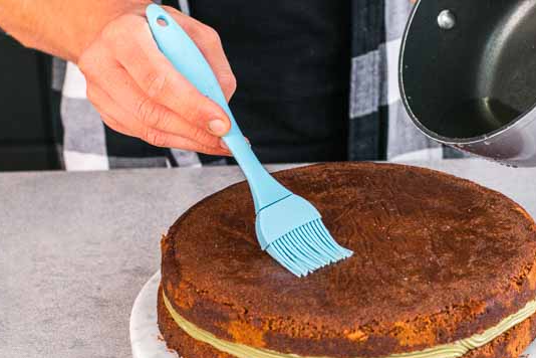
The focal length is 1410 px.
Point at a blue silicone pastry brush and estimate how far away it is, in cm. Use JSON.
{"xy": [270, 197], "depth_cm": 94.9}
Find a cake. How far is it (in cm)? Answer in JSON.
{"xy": [359, 305], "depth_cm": 87.5}
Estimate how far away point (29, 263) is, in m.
1.10
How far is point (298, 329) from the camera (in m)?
0.87
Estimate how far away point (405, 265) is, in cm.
91.2
